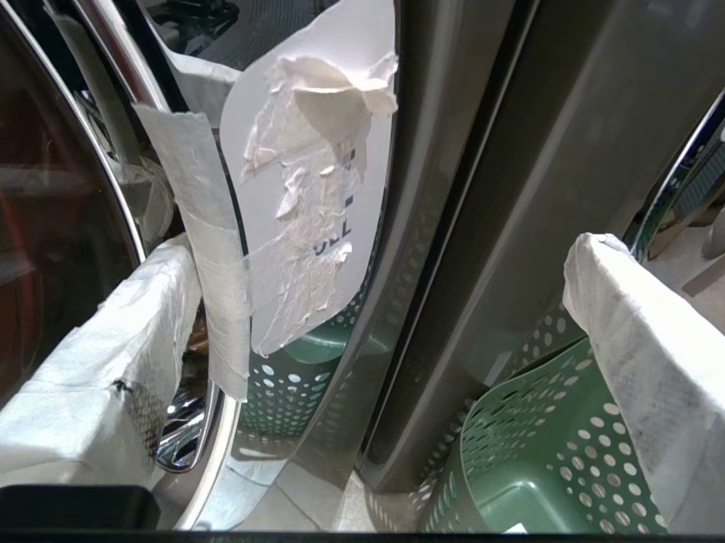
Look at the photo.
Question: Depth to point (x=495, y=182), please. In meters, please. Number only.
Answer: 0.238

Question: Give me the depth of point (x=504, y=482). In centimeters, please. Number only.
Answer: 65.6

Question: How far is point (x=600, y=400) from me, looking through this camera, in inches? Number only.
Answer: 20.6

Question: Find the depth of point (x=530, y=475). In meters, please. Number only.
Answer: 0.641

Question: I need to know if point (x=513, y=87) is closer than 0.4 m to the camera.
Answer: Yep.

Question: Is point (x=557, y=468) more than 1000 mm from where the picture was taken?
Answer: Nope.

